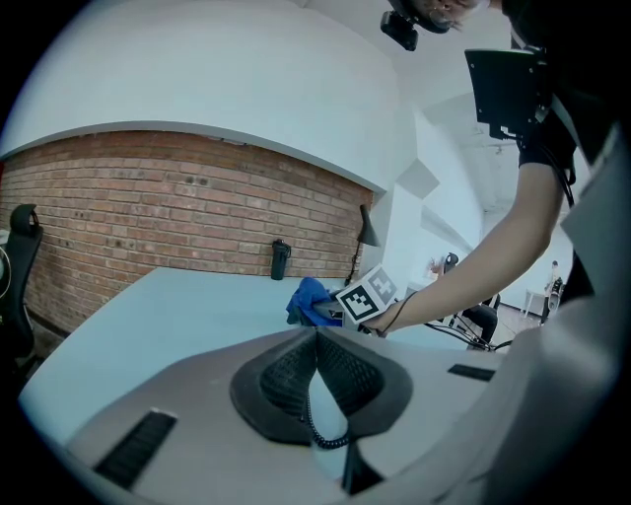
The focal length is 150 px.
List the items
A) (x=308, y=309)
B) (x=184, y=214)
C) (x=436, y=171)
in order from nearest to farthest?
1. (x=308, y=309)
2. (x=184, y=214)
3. (x=436, y=171)

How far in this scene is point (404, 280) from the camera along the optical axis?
1.084 metres

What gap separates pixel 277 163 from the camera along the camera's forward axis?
2.354 ft

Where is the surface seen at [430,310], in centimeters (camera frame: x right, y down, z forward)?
(19.6, 10.1, 20.8)

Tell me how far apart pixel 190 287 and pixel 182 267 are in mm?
225

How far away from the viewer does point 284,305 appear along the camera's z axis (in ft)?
1.753

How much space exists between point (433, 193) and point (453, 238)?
1340 mm

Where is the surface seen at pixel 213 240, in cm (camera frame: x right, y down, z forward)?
(-50.3, -5.6, 64.9)

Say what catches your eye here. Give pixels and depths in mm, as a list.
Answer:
- cloth [307,299]: 348 mm

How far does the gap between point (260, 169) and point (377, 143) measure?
755 millimetres

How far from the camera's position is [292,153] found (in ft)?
2.172

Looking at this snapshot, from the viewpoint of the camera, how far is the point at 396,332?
1.514 feet

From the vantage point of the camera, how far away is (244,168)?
2.131 feet

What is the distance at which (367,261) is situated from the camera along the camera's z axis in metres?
1.066

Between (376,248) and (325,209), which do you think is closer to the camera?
(325,209)

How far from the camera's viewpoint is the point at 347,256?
3.433ft

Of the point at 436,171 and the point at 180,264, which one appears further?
the point at 436,171

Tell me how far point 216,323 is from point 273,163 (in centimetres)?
76.2
